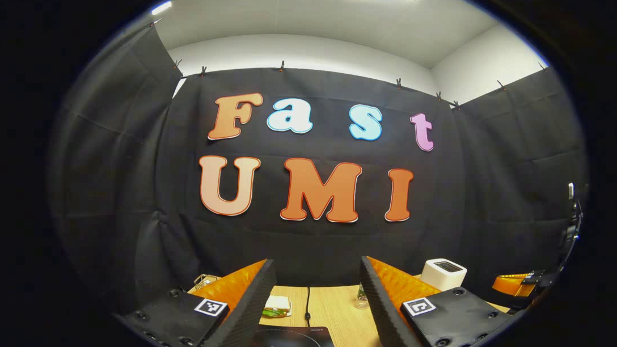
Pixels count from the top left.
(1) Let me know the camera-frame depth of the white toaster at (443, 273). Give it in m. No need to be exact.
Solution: 0.45 meters.
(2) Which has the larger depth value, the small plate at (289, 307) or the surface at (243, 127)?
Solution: The surface at (243, 127).
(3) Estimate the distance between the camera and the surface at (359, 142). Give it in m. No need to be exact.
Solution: 0.84 meters.
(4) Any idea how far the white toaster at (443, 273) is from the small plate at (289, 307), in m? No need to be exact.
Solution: 0.60 meters.
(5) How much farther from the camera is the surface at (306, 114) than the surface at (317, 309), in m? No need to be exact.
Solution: 0.36 meters.
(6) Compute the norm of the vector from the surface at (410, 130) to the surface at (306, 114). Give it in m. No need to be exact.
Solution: 0.57 meters.
